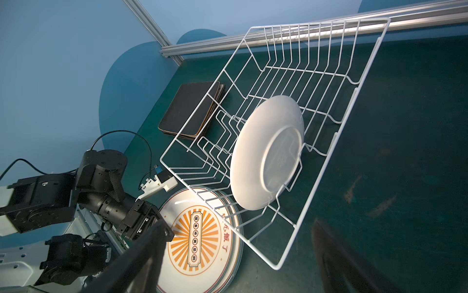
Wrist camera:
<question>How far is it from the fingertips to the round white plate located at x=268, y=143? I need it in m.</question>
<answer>Right now, the round white plate located at x=268, y=143 is 0.155 m from the gripper tips.</answer>
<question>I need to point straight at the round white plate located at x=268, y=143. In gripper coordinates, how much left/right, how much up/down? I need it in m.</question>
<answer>The in-plane displacement from the gripper axis to the round white plate located at x=268, y=143 amounts to 0.051 m to the right and 0.031 m down.</answer>
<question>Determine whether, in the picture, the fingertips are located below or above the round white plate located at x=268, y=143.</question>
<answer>The fingertips appear below the round white plate located at x=268, y=143 in the picture.</answer>
